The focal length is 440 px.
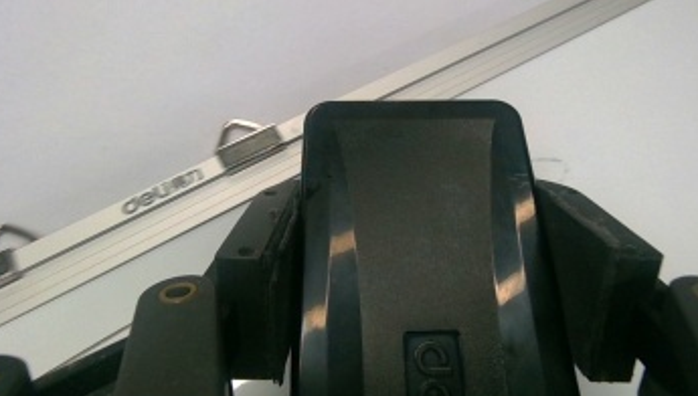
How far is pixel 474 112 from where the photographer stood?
0.289ft

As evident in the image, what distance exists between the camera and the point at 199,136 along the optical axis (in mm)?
142

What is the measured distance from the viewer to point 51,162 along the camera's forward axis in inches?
5.52

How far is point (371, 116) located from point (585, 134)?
7.7cm

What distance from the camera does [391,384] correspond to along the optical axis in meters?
0.06

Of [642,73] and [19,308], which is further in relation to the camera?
[642,73]

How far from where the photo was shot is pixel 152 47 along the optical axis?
16.2 centimetres

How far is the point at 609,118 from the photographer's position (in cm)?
13.1

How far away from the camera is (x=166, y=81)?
0.504ft

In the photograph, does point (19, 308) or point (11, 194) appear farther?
point (11, 194)

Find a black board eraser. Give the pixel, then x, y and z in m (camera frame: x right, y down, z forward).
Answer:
(409, 217), at (0.011, 0.003, 0.076)

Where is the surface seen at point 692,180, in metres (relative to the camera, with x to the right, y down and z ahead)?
(0.097, -0.005, 0.119)

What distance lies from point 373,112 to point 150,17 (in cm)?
12.6

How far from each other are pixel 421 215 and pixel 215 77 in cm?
10.7

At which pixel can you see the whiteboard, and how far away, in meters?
(668, 95), 0.135 meters

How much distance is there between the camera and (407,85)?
0.448 ft

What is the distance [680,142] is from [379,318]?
0.12 metres

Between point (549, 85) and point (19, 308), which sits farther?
point (549, 85)

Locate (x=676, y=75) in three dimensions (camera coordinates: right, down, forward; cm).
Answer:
(10.7, -4.0, 13.8)
